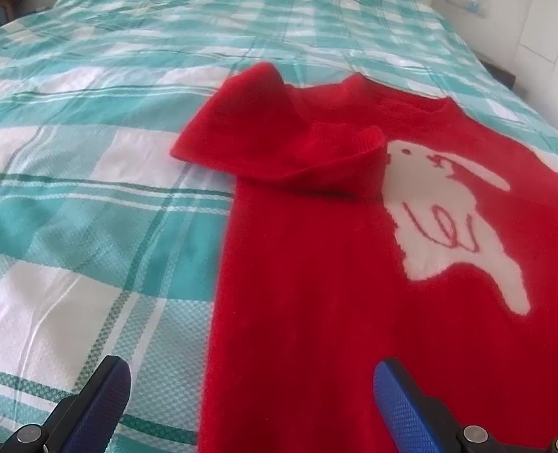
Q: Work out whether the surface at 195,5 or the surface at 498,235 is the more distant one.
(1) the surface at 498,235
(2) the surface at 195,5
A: 2
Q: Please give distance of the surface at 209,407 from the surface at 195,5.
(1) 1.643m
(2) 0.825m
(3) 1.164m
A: 3
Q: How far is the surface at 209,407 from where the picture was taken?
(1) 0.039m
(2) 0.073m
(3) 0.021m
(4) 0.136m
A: 4
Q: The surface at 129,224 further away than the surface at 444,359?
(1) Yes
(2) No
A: 1
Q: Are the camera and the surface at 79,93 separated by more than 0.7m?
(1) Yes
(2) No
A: 2
